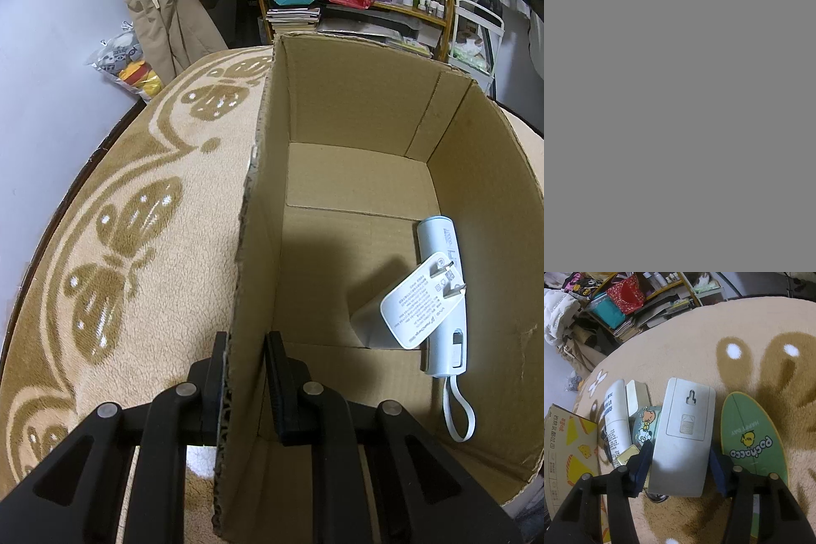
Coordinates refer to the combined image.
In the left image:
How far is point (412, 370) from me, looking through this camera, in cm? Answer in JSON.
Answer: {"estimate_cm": 14.8}
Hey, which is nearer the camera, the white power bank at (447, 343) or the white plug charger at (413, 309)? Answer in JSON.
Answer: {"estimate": "white plug charger"}
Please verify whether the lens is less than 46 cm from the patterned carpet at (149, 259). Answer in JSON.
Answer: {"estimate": true}
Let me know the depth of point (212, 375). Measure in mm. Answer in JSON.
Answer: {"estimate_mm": 83}
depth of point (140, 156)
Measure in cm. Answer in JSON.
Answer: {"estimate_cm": 26.1}
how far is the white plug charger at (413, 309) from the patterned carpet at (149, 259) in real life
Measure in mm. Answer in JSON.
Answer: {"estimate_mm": 200}
